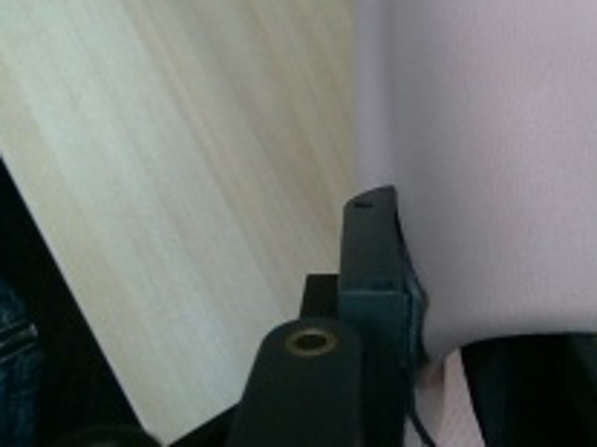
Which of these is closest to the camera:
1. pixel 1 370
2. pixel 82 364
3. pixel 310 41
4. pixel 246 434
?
pixel 246 434

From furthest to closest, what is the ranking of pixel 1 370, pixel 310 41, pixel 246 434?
1. pixel 1 370
2. pixel 310 41
3. pixel 246 434

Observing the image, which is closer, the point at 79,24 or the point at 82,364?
the point at 79,24

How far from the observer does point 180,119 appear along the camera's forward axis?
0.989ft

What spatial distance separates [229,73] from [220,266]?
91mm

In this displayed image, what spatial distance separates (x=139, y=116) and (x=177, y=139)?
2.1 cm

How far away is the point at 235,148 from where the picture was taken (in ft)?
0.982

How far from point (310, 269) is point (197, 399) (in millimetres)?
79

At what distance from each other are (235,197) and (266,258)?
0.032 m

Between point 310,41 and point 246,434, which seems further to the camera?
point 310,41

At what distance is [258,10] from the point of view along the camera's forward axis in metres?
0.298

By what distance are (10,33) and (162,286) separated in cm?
14.0

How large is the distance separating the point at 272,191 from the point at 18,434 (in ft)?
0.634

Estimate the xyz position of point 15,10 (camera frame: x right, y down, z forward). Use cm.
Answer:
(-13.2, -10.1, 30.8)

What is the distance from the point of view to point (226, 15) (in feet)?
0.982

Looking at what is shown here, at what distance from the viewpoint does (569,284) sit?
69 mm

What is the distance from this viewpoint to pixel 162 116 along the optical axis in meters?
0.302

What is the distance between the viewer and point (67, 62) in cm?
30.6

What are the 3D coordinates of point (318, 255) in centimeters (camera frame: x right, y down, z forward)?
(1.1, 1.5, 29.6)

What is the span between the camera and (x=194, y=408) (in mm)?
300

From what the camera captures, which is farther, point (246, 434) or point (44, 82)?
point (44, 82)

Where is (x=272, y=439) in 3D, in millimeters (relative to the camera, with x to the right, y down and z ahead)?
(-2, 19, 57)

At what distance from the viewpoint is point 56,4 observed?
306mm
